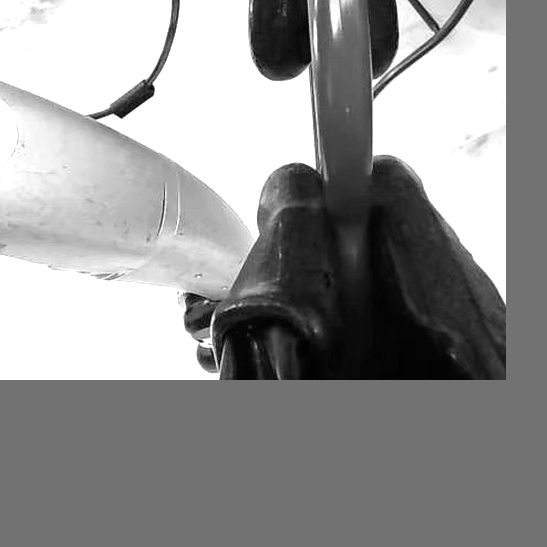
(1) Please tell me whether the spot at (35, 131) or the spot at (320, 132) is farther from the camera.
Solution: spot at (35, 131)
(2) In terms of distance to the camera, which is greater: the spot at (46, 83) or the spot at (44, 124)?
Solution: spot at (46, 83)
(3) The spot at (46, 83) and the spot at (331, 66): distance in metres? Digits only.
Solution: 1.433
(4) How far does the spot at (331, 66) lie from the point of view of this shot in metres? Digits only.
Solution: 0.068
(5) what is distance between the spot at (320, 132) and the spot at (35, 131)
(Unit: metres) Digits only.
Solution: 0.189
